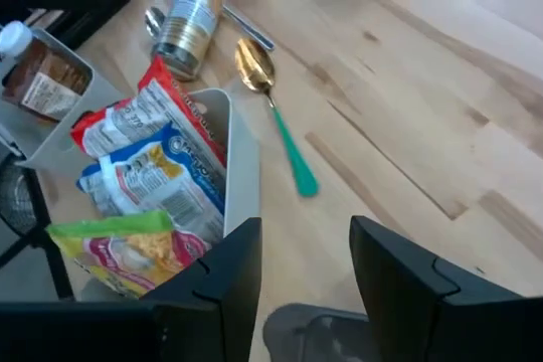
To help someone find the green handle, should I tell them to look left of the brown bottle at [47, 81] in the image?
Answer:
no
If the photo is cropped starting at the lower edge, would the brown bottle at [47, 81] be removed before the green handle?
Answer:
no
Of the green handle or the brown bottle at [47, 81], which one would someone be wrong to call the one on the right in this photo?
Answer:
the brown bottle
